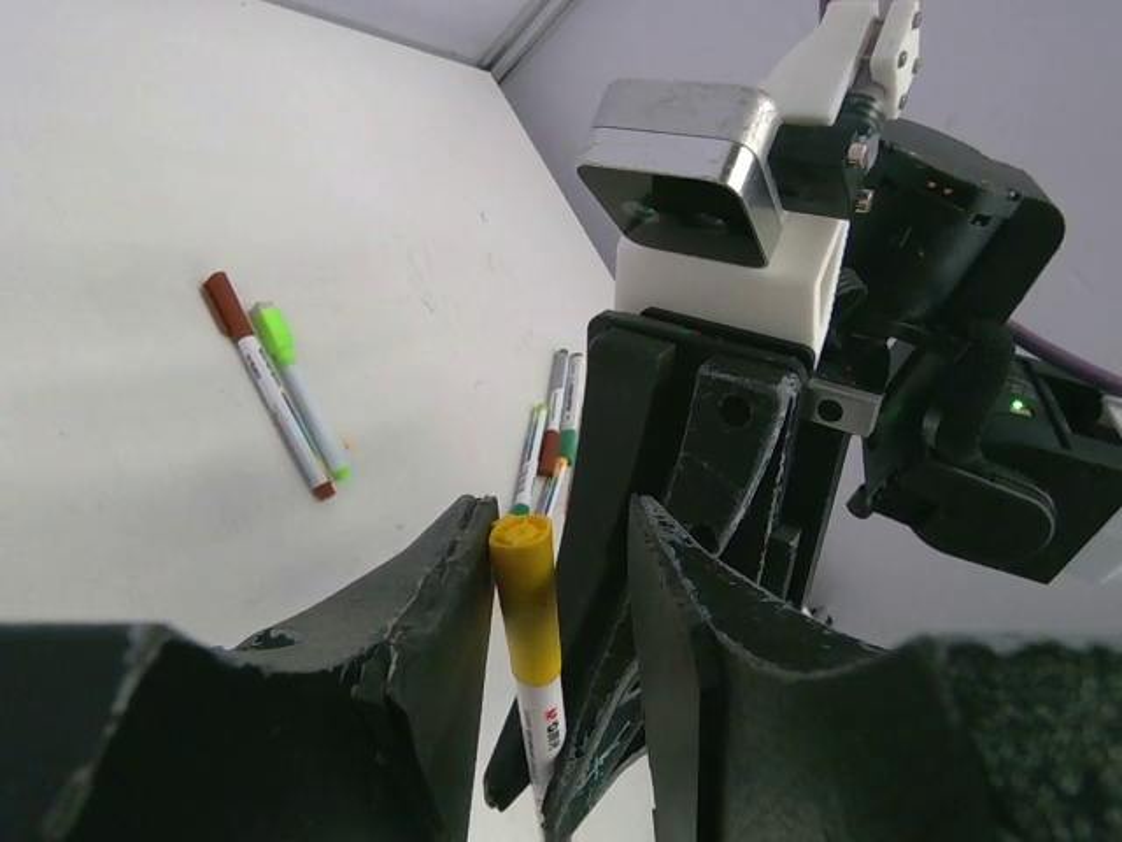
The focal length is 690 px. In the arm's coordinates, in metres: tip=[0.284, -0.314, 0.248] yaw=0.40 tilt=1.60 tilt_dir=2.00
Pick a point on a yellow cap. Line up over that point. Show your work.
Yellow cap: pixel (519, 539)
Spot straight below the gripper: (177, 746)
Offset right in the picture: about -0.016 m, after correcting for the viewing angle (in raw pixels, the point is right of the landing spot)
Offset up in the picture: about -0.018 m, after correcting for the viewing angle (in raw pixels, the point is above the landing spot)
Picture right, in the arm's axes = (cos(yaw), sin(yaw)) = (cos(0.40), sin(0.40)) = (0.921, 0.389)
Picture up, in the arm's axes = (-sin(yaw), cos(yaw)) = (-0.389, 0.921)
Move = offset right * picture right + offset up * picture up = -0.016 * (0.921, 0.389) + (-0.018) * (-0.389, 0.921) = (-0.008, -0.023) m
New position = tip + move = (0.284, -0.314) + (-0.008, -0.023) = (0.276, -0.337) m
Length of the move = sqrt((-0.008)^2 + (-0.023)^2) = 0.024 m
Lined up to begin with (within 0.02 m)? 0.024 >= 0.02, so no
